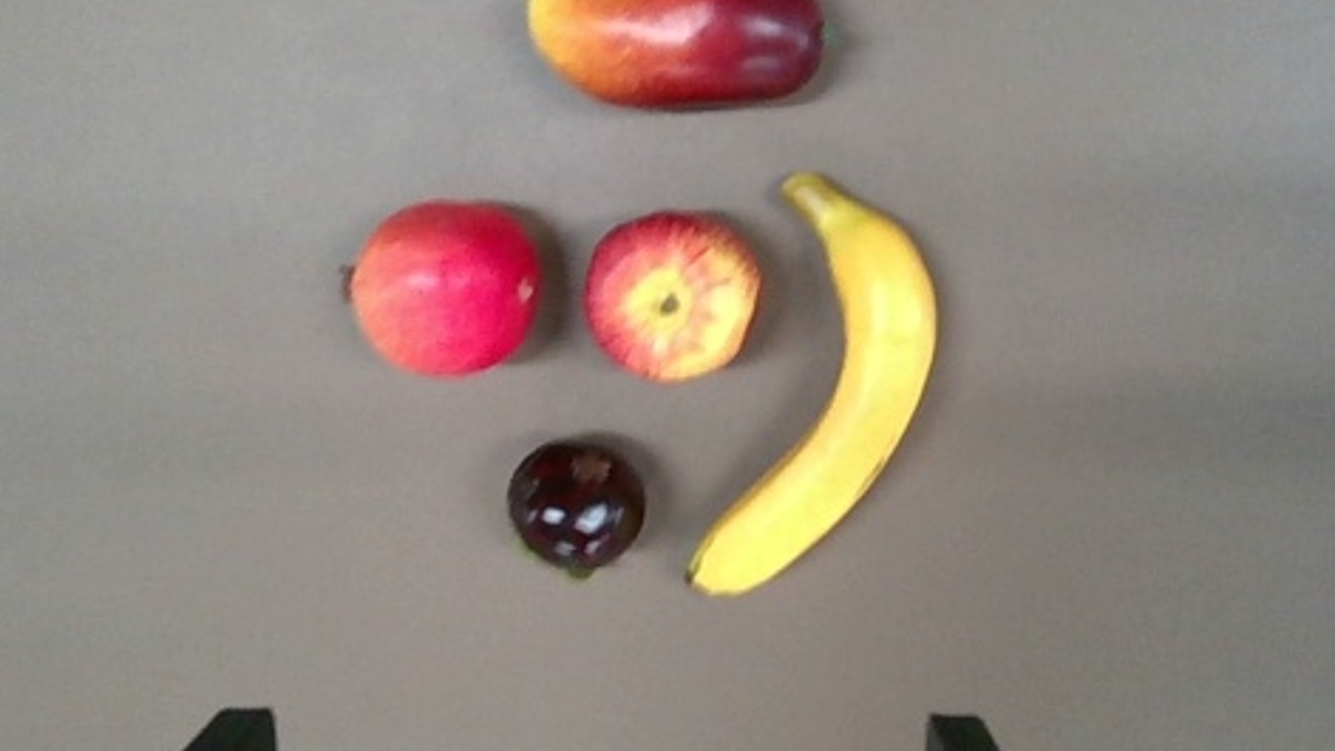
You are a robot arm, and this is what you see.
Question: To push the banana closer to the plum, which way in the camera image should the gripper shove it, right or left?
Answer: left

Question: To line the plum up vertically with the banana in the picture, must the plum slide to the left?
Answer: no

